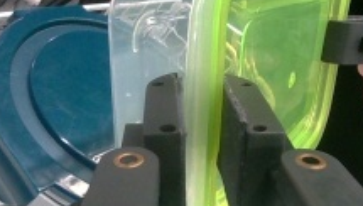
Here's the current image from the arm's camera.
the depth at the spot at pixel (85,15)? Report lengths in inches. -> 9.5 inches
Less than 6 inches from the camera: is that where the spot at pixel (130,171) is? Answer yes or no. -> Yes
Need to know if the spot at pixel (205,98) is further from the camera than the spot at pixel (80,7). Answer yes or no. -> No
Give me the range from the camera to the spot at pixel (215,100). Report lengths in inches. -> 4.0 inches
Please compute the straight-line distance between the spot at pixel (205,98) and the spot at pixel (252,201). Report lengths in inches. -> 1.2 inches
What's the depth of the spot at pixel (252,201) in this frame? Report lengths in inches. -> 3.4 inches
Find the depth of the spot at pixel (19,114). Report lengths in inches. -> 6.5 inches
Any idea how far the spot at pixel (19,114) is from the spot at pixel (85,15)? Report lengths in inches. -> 3.9 inches
